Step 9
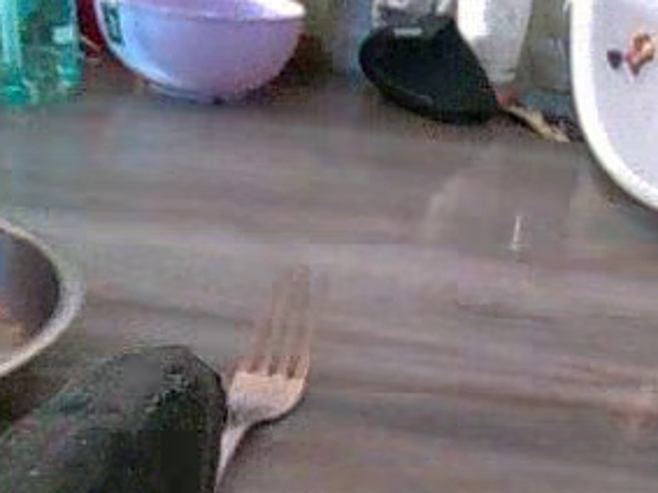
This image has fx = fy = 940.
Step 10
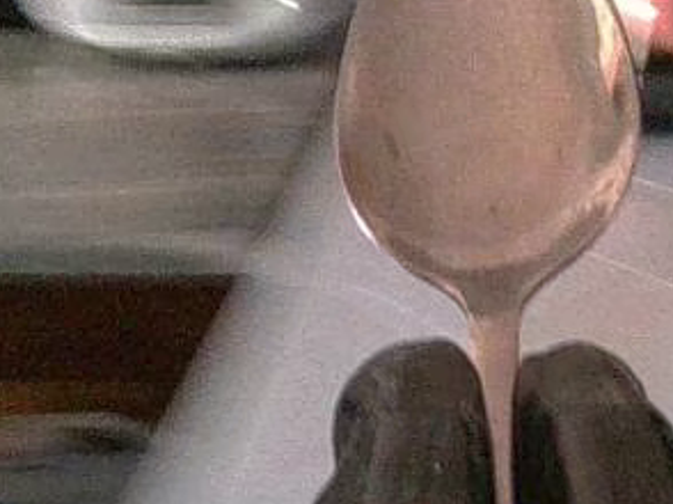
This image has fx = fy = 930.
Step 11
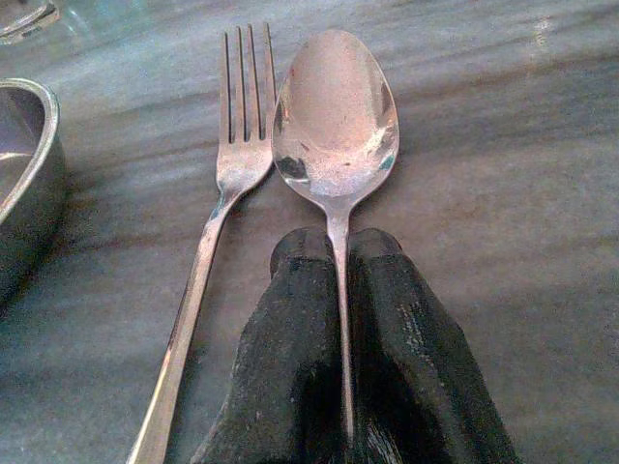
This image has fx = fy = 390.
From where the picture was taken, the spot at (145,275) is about 10.7 centimeters away.
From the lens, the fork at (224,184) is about 12.1 centimeters away.
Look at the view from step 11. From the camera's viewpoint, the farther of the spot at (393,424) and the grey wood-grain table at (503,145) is the grey wood-grain table at (503,145).
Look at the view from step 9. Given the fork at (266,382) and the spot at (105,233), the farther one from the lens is the spot at (105,233).
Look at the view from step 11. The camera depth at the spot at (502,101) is 11.7 centimeters.
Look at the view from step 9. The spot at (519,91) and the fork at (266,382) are 45.9 centimeters apart.
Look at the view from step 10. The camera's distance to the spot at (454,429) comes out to 7.6 centimeters.
